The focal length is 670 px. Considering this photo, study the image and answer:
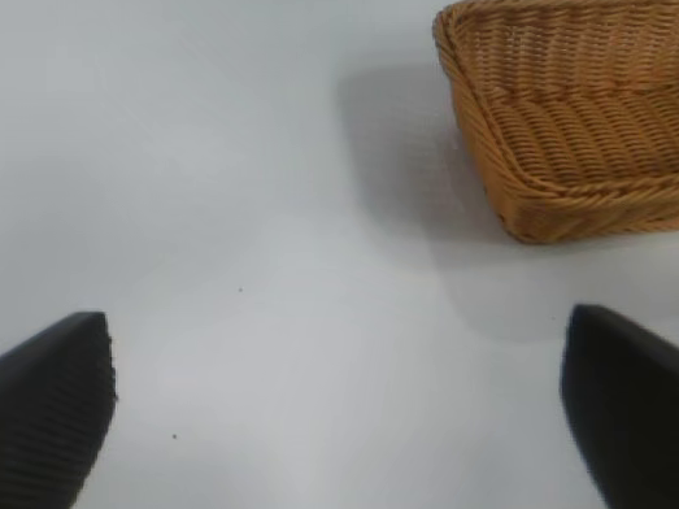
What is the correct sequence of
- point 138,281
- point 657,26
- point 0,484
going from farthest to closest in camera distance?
point 657,26, point 138,281, point 0,484

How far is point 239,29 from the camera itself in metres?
0.58

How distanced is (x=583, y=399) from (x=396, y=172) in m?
0.38

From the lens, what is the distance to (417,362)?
1.336 feet

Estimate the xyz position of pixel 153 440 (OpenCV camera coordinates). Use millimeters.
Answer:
(-101, 101, 373)

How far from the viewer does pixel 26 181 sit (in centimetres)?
47.1

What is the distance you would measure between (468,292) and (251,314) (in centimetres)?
14.0

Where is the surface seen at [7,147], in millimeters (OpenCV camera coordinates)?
(-240, -78, 487)

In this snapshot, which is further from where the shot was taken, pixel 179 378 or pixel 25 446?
pixel 179 378

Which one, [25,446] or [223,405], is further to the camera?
[223,405]

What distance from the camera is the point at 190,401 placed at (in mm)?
387

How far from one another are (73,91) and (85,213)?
12.5 centimetres

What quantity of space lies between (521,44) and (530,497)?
1.043 feet

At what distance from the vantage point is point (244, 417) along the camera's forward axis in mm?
383

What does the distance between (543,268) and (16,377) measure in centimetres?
39.9

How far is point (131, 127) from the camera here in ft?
1.65

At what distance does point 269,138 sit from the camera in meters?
0.51

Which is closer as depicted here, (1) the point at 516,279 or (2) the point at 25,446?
(2) the point at 25,446

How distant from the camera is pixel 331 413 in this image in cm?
38.7

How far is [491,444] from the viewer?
0.38 m

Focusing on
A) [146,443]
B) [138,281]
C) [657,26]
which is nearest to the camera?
[146,443]

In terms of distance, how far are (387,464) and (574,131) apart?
28.7cm

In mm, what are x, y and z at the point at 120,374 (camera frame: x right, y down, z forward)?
(-126, 69, 394)
